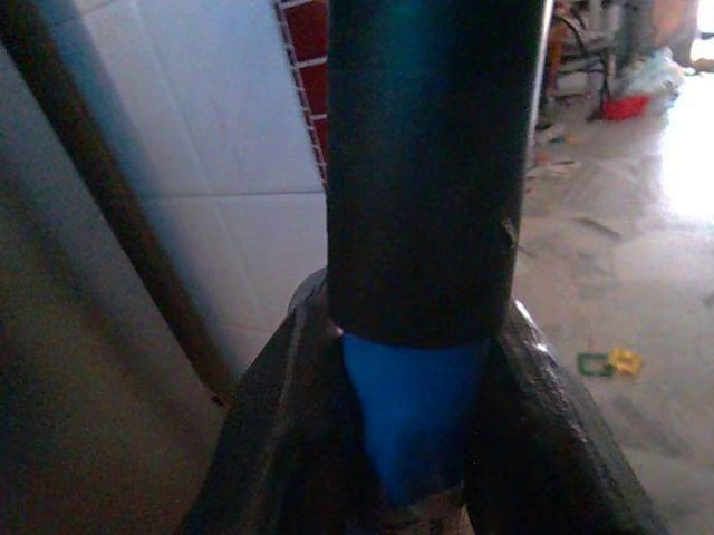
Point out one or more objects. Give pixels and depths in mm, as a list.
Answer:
- blue handle (414,412): 61 mm

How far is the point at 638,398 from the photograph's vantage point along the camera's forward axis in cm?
99.2

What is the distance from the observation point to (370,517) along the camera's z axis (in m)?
0.065

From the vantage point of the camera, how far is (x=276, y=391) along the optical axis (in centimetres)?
5.9

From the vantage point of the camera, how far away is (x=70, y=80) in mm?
597

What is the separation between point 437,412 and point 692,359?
4.119 feet

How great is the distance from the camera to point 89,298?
0.547 m

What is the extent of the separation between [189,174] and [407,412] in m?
0.594

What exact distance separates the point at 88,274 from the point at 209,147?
21.0 cm

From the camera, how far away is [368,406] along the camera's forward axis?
0.201 feet

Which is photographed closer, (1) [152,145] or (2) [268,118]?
(2) [268,118]

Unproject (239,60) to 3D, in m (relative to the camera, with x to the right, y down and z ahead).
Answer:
(-0.116, -0.199, 0.450)

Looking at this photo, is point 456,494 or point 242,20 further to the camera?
point 242,20

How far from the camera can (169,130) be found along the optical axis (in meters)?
0.566

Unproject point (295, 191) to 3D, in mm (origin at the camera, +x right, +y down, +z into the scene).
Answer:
(-70, -80, 512)

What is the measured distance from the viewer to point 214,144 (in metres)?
0.538

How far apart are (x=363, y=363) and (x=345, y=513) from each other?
0.021 meters

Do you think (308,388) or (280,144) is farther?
(280,144)
